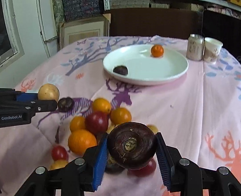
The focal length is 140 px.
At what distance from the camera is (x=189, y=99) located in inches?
11.27

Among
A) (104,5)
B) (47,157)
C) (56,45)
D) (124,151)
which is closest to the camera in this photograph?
(124,151)

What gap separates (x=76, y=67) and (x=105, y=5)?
1.060 metres

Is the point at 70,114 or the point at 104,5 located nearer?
the point at 70,114

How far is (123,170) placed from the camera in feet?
0.610

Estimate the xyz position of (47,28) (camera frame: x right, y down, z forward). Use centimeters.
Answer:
(-85.8, -79.3, 125.3)

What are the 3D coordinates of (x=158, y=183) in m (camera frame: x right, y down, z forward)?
(0.051, 0.121, 0.160)

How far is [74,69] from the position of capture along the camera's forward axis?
1.514 ft

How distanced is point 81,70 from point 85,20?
43.64 inches

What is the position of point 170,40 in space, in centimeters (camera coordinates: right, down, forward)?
(24.3, -29.4, 61.0)

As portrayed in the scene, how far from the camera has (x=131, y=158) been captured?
0.321ft

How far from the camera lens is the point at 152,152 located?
0.101 m

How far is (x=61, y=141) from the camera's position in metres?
0.236

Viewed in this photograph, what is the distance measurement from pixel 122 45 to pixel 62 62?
0.276 metres

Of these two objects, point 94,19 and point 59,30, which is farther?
point 59,30

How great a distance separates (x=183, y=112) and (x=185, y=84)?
0.107 metres

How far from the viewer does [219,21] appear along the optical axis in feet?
2.490

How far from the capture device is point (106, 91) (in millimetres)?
339

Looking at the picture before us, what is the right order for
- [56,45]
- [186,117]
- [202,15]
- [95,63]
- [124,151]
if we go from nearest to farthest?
[124,151]
[186,117]
[95,63]
[202,15]
[56,45]

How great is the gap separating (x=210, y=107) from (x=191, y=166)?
0.250 meters

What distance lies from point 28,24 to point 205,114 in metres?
1.598

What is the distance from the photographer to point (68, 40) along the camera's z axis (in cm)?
138.5

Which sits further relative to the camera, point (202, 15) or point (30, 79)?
point (202, 15)
